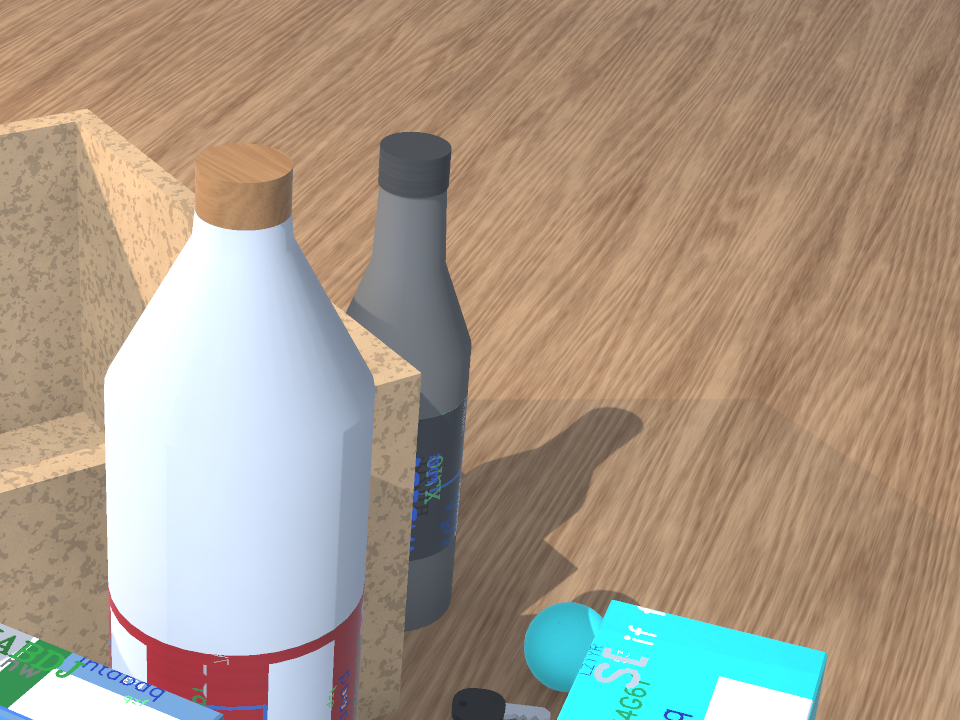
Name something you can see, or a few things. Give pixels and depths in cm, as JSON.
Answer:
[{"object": "key", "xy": [491, 707], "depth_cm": 87.7}, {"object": "bottle", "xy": [240, 466], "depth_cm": 61.8}]

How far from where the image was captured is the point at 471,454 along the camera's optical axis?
1.06 meters

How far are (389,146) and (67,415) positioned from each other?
315 millimetres

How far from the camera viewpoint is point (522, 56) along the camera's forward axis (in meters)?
1.59

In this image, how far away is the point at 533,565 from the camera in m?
0.98

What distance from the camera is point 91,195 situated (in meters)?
0.99

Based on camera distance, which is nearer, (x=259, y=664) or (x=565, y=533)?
(x=259, y=664)

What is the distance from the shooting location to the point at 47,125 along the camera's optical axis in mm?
979

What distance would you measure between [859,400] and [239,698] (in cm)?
57.4

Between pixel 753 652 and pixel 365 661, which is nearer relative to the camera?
pixel 753 652

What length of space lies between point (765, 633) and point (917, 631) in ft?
0.24

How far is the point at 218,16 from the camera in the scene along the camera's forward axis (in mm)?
1616

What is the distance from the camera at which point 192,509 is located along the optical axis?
2.057 ft

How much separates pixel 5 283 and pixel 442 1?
761 mm

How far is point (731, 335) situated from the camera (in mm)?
1203

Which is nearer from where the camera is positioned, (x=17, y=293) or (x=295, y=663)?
(x=295, y=663)

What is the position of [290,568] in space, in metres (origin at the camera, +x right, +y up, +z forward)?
(-0.061, -0.067, 0.643)

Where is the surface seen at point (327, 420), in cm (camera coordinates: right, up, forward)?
(-4.8, -1.9, 62.8)
